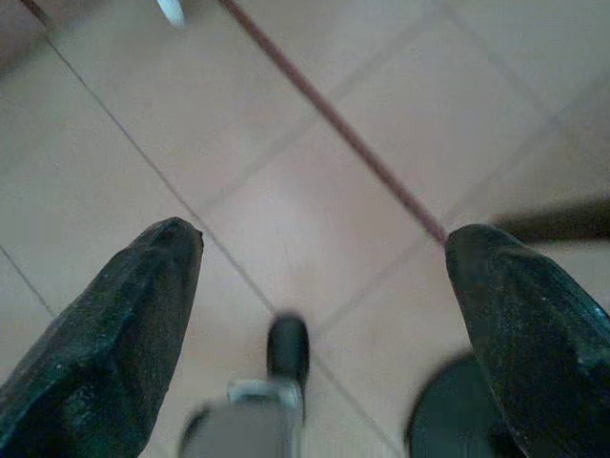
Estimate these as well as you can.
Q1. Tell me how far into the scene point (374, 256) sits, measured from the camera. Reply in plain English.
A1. Point (374, 256) sits 65.8 cm from the camera.

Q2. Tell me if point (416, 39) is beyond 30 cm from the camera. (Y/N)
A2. Y

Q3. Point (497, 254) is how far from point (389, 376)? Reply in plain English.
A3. As the crow flies, point (389, 376) to point (497, 254) is 61.4 cm.

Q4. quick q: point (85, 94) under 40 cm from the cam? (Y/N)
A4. N

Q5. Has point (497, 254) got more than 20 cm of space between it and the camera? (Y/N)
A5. N

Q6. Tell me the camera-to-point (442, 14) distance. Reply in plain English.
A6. In this image, the depth of point (442, 14) is roughly 73.1 cm.

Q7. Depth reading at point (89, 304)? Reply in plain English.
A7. The estimated depth of point (89, 304) from the camera is 6.4 cm.

